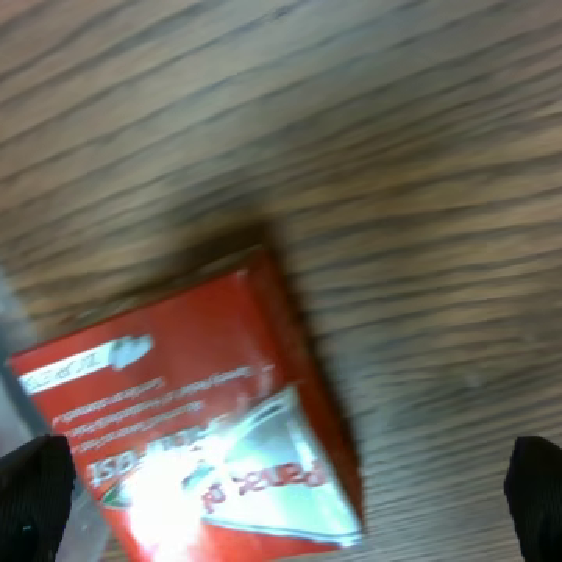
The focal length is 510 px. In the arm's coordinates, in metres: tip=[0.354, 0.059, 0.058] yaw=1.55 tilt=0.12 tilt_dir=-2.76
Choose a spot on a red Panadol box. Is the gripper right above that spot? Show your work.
Red Panadol box: pixel (178, 389)
Going straight down, the gripper lands at: (290, 366)
Gap right in the picture ≈ -0.029 m
Gap up in the picture ≈ -0.008 m
Picture right, in the arm's axes = (cos(yaw), sin(yaw)) = (cos(1.55), sin(1.55)) = (0.021, 1.000)
Picture up, in the arm's axes = (-sin(yaw), cos(yaw)) = (-1.000, 0.021)
Move = gap right * picture right + gap up * picture up = -0.029 * (0.021, 1.000) + (-0.008) * (-1.000, 0.021) = (0.007, -0.029) m
Target = tip + move = (0.354, 0.059) + (0.007, -0.029) = (0.361, 0.030) m
Length of the move = sqrt(0.007^2 + (-0.029)^2) = 0.030 m
Lined up (within 0.02 m)? 0.030 >= 0.02, so no
